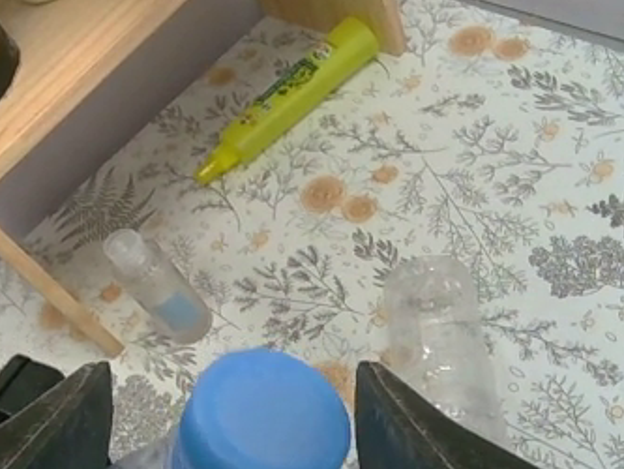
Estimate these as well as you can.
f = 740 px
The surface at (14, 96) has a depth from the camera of 493 mm.
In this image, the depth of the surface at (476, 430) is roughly 473 mm.
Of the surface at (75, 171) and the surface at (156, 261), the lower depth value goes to the surface at (156, 261).
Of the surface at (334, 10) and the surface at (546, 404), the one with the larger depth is the surface at (334, 10).
